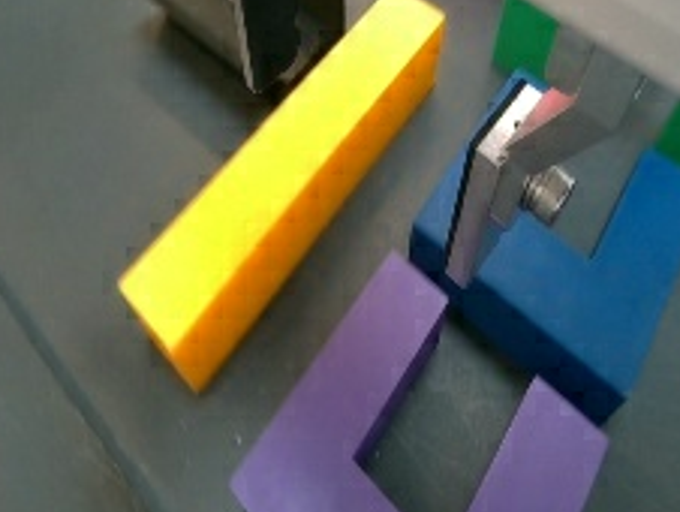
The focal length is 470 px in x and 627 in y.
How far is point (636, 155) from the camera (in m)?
0.264
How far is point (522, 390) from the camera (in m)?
0.210
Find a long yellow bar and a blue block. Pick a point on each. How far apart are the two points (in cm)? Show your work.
Long yellow bar: at (200, 287), depth ≈ 19.8 cm
Blue block: at (573, 320), depth ≈ 19.0 cm
Gap across the image ≈ 15.4 cm
Depth gap = 19.8 - 19.0 = 0.8 cm
Straight-line distance = √(gap across the image² + depth gap²) = √(15.4² + 0.8²) = 15.4 cm
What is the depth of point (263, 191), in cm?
21.8
